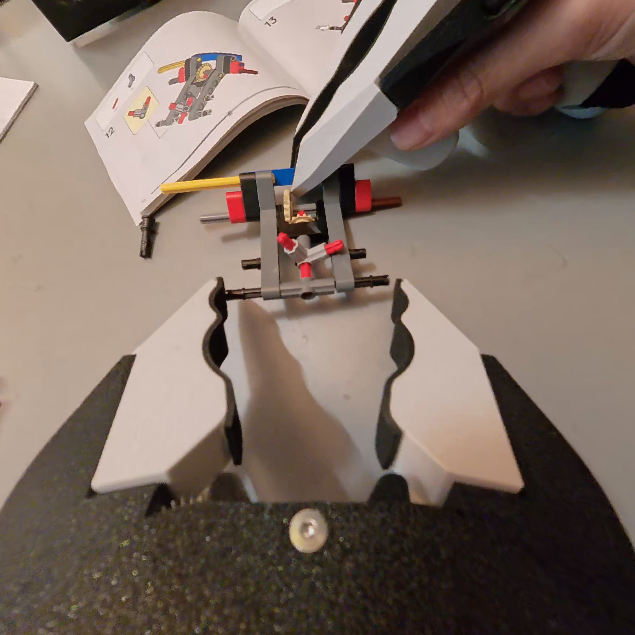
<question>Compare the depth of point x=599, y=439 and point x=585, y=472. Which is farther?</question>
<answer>Point x=599, y=439</answer>
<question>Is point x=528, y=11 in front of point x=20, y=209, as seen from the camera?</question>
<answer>Yep</answer>
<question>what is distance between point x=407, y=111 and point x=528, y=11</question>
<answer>4.3cm</answer>
